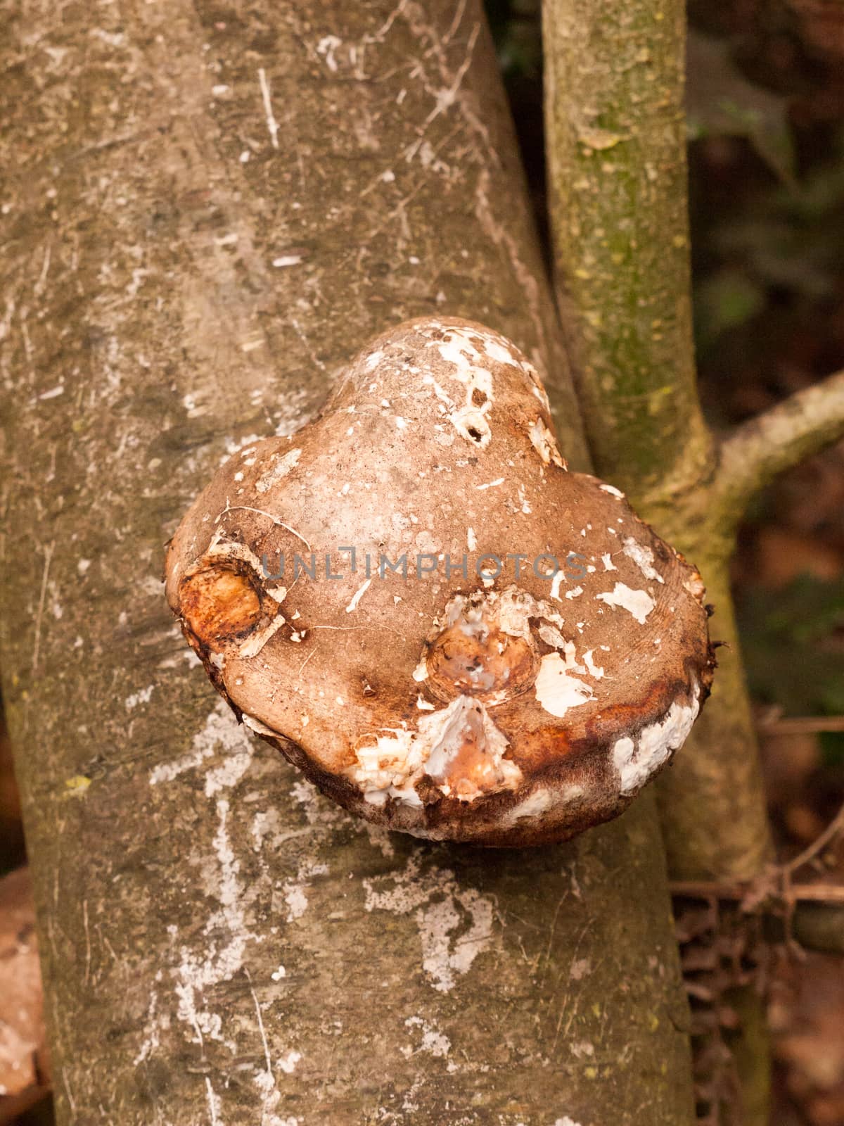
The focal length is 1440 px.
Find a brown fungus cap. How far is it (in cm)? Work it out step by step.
Pixel: (442, 602)
Opposite edges: (257, 444), (653, 773)
Size in pixels = √((653 - 257)² + (773 - 444)²) = 515 px
Real size ≈ 14.0 cm
Depth = focal length × real size / size in pixels = 1440 × 14.0 / 515 = 39.1 cm
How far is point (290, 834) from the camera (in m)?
0.43
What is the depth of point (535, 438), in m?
0.41
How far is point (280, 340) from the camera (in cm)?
46.5
